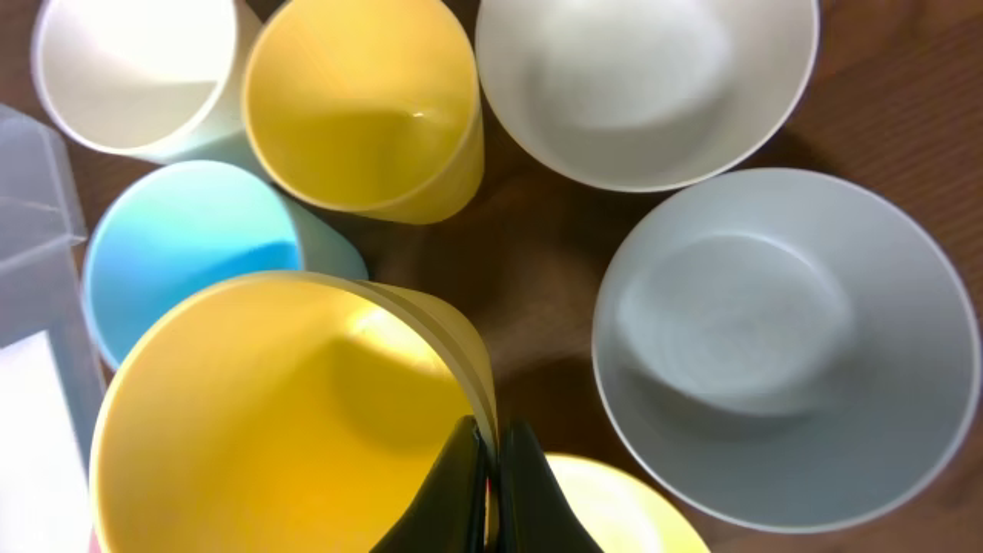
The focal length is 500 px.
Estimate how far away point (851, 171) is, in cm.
20.4
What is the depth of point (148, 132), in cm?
18.9
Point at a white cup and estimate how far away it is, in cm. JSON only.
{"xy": [139, 60], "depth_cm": 19.5}
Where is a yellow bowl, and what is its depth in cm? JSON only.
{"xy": [295, 389], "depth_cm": 13.8}
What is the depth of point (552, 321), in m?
0.218
